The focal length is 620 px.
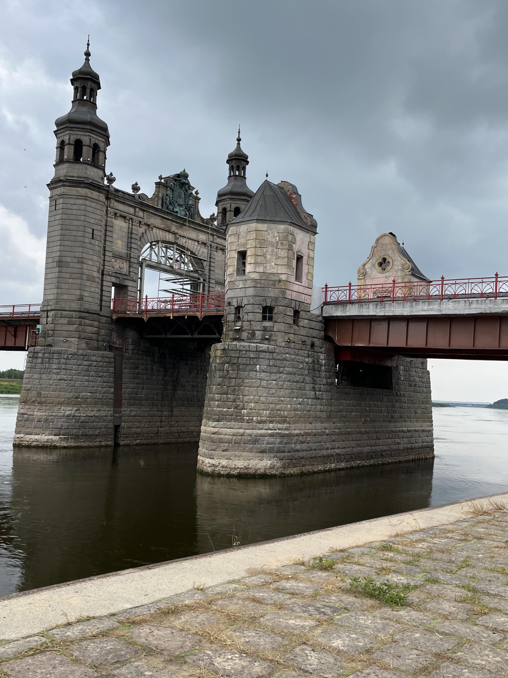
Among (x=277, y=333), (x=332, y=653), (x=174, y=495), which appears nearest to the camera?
(x=332, y=653)

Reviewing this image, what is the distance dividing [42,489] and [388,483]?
48.9 feet

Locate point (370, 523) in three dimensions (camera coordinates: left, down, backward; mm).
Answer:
(-2271, 3583, -12068)

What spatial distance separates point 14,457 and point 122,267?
14.0 meters

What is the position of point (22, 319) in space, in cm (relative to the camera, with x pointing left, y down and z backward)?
(1562, -134, -4130)

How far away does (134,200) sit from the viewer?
131ft

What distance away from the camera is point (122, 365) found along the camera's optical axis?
3854 centimetres

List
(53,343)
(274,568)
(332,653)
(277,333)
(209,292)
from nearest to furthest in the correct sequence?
1. (332,653)
2. (274,568)
3. (277,333)
4. (53,343)
5. (209,292)

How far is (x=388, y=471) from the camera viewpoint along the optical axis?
32538 mm

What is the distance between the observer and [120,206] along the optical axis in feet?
128

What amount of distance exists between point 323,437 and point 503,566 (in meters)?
21.3

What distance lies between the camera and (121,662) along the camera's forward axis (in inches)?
197

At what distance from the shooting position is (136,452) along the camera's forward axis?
35.9m

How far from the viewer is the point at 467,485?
27.5 m

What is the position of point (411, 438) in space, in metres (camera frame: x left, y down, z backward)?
(-9.61, 6.08, -37.88)

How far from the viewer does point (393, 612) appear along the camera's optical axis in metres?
6.53

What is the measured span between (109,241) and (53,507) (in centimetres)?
2196

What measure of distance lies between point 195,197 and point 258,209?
1786 centimetres

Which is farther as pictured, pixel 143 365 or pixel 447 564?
pixel 143 365

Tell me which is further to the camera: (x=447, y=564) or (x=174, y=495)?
(x=174, y=495)

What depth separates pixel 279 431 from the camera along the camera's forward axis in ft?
89.4

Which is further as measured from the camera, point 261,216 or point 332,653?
point 261,216

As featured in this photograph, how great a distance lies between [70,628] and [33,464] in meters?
24.7
